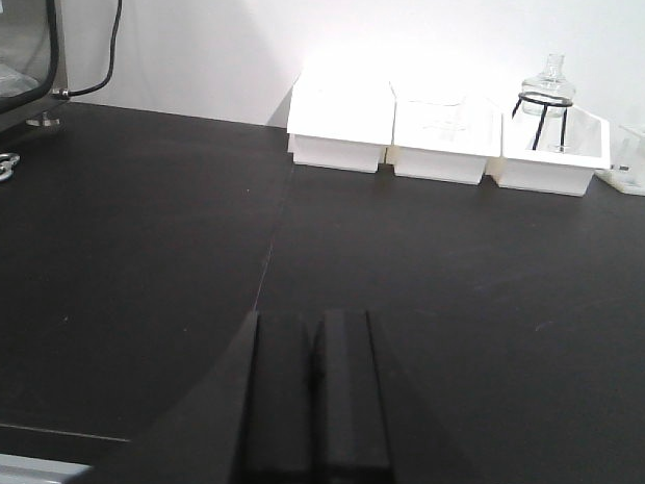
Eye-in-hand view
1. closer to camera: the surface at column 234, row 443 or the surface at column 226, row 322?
The surface at column 234, row 443.
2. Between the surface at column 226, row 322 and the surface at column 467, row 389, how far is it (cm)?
19.0 cm.
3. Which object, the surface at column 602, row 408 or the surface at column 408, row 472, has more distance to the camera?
The surface at column 602, row 408.
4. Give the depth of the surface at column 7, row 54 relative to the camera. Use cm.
78.1 cm.
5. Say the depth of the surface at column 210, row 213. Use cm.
59.4 cm.
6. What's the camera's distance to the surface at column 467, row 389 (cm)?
38.0 cm.
